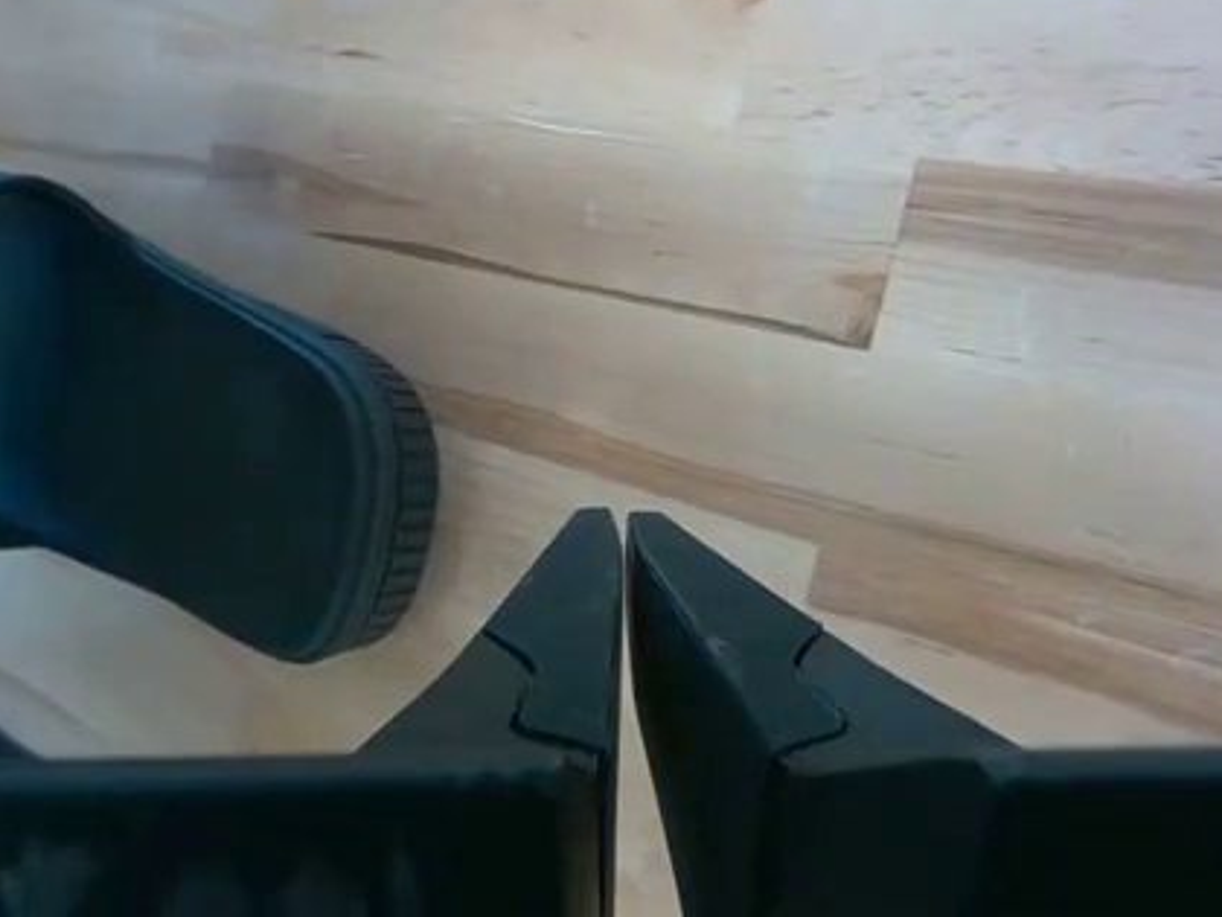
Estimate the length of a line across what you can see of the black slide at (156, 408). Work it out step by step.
Physical size ≈ 9.1 cm
Edges: (100, 568), (204, 277)
Size in the image = √((204 − 100)² + (568 − 277)²) = 309 px
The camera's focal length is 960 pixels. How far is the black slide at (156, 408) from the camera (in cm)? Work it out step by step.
Depth = focal length × physical size / size in the image = 960 × 9.1 / 309 = 28.3 cm
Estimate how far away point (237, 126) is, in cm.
30.6
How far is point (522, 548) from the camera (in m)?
0.244
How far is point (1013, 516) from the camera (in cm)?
19.2
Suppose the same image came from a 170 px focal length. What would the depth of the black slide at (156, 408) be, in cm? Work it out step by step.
Depth = focal length × physical size / size in the image = 170 × 9.1 / 309 = 5.0 cm
